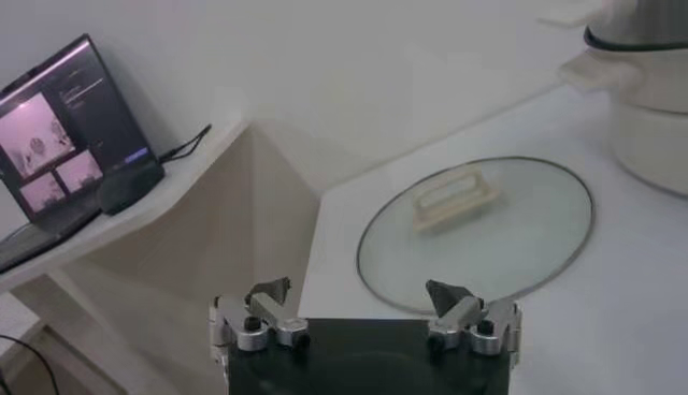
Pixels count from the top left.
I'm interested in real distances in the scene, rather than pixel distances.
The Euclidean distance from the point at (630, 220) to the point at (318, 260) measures 36.7 cm.
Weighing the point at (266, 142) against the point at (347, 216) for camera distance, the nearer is the point at (347, 216).
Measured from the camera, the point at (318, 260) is 51.7 cm away.
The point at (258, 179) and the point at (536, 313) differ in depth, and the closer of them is the point at (536, 313).
